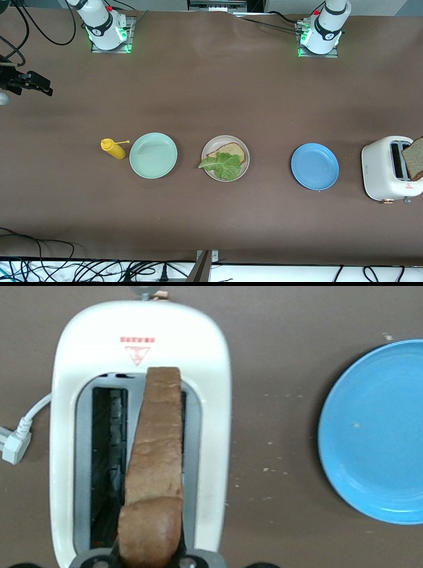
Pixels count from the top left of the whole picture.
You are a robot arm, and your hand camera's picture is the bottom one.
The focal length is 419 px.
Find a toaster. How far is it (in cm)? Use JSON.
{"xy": [209, 391], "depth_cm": 29.1}
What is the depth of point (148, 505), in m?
0.13
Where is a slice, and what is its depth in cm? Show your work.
Location: (156, 472)
Edge pixels: (125, 495), (182, 500)
Span in pixels = sqrt((182 - 125)**2 + (500 - 495)**2) = 57 px
Actual span ~ 1.9 cm
Depth = focal length * actual span / span in pixels = 419 * 1.9 / 57 = 14.0 cm
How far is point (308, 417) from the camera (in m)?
0.45
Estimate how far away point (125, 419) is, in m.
0.32
